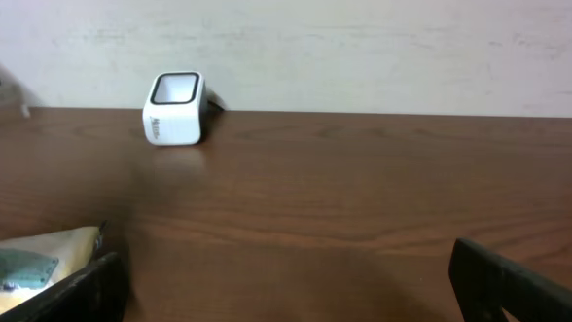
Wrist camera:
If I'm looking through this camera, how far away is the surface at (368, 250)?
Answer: 31.1 cm
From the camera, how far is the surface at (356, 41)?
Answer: 52.4 cm
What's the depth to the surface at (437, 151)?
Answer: 47.0 cm
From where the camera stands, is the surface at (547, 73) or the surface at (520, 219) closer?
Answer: The surface at (520, 219)
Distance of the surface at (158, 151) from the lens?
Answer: 48.4 cm
